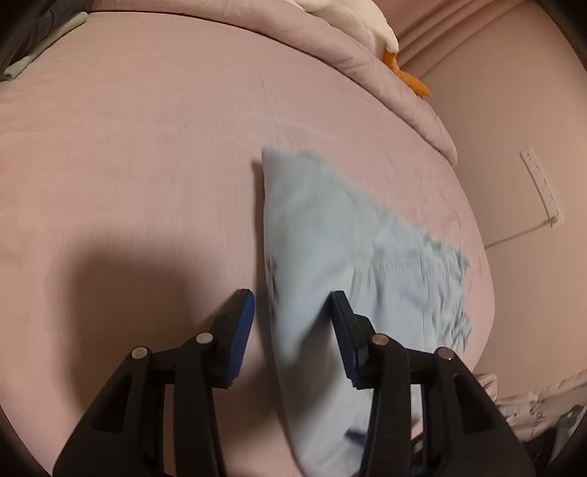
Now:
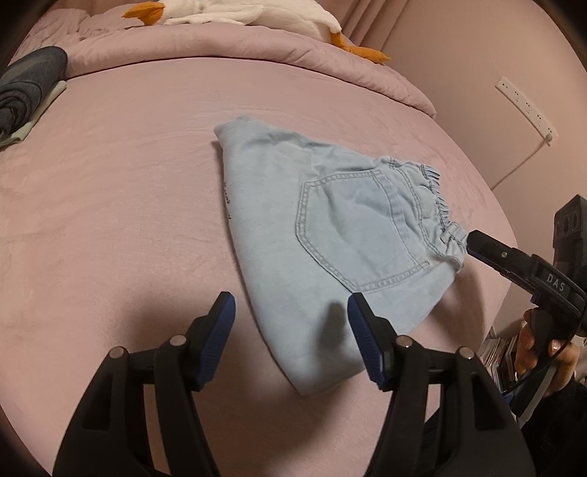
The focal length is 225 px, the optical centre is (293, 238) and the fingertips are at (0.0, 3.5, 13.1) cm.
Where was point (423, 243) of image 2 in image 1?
[436, 336]
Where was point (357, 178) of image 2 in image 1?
[408, 266]
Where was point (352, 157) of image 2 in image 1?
[408, 234]
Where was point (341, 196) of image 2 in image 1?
[390, 289]
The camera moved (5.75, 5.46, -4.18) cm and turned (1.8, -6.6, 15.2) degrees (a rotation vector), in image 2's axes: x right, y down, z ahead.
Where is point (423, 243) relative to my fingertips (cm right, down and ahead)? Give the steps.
Same point in image 1: (436, 336)
Lens distortion: too large to triangulate
Depth by eye ≈ 18.4 cm
Right of the camera ≈ 12.1 cm
Down from the camera ≈ 0.4 cm
From the fingertips = (right, down, depth) − fingertips = (12.1, 0.4, 18.4) − (0.0, 3.5, 13.1) = (12.1, -3.1, 5.3) cm
Would the fingertips close on that exact spot? no
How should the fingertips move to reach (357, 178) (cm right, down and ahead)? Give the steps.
Same point in image 1: (408, 266)
Lens distortion: too large to triangulate
Depth by eye ≈ 18.9 cm
Right of the camera ≈ 5.7 cm
Down from the camera ≈ -5.4 cm
From the fingertips = (right, down, depth) − fingertips = (5.7, -5.4, 18.9) − (0.0, 3.5, 13.1) = (5.7, -8.9, 5.8) cm
Would the fingertips close on that exact spot? no
